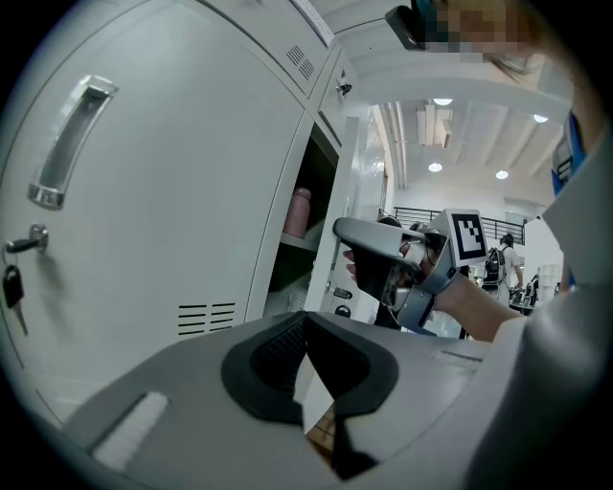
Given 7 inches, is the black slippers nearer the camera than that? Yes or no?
No black slippers in view

Locate a pink bottle and estimate the distance from the camera (inches).
<298, 213>, 14.2 inches

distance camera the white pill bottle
No white pill bottle in view

i need the depth for the spot at pixel <245, 224>
Roughly 6.3 inches

